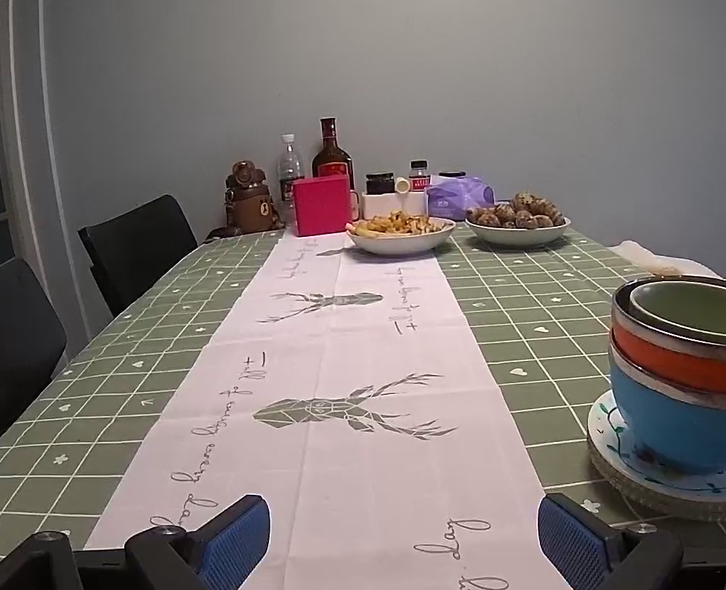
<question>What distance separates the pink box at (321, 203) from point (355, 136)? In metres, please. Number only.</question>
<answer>0.29</answer>
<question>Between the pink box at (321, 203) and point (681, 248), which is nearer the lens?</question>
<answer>pink box at (321, 203)</answer>
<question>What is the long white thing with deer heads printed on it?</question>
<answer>It is a table runner.</answer>
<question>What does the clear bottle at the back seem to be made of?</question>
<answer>The clear bottle seems to be made of plastic.</answer>
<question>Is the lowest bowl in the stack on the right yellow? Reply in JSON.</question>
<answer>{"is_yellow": false, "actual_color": "blue"}</answer>
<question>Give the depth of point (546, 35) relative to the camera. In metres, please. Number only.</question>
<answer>1.26</answer>
